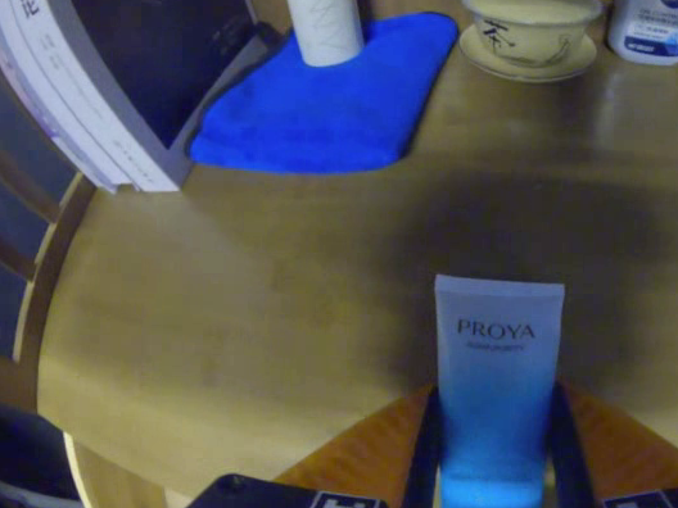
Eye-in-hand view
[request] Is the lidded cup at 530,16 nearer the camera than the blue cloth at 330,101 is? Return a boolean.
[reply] True
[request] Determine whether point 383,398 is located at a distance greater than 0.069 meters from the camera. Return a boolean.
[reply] True
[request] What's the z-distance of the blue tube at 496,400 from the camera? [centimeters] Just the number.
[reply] 10.5
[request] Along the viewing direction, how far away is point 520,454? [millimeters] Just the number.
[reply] 102
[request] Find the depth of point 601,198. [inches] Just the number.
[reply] 6.4
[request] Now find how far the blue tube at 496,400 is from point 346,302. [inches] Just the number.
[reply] 3.3
